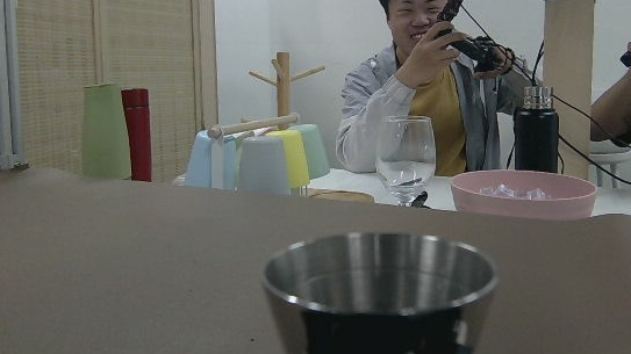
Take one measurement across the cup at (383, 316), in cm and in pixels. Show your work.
Real size ~ 3.9 cm
Edge pixels: (273, 316), (485, 316)
Apparent size = 485 - 273 = 212 px
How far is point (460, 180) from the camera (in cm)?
81.0
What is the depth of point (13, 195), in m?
0.658
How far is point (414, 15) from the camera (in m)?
1.396
